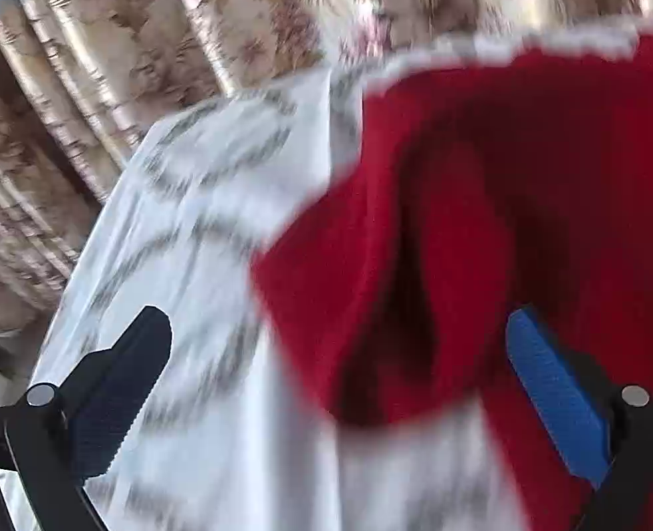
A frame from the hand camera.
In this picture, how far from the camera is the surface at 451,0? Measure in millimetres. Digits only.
496
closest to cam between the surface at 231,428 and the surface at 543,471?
surface at 543,471
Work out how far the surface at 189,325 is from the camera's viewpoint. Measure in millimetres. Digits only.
257
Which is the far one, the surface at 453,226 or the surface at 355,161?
surface at 355,161
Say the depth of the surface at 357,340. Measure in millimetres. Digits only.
166
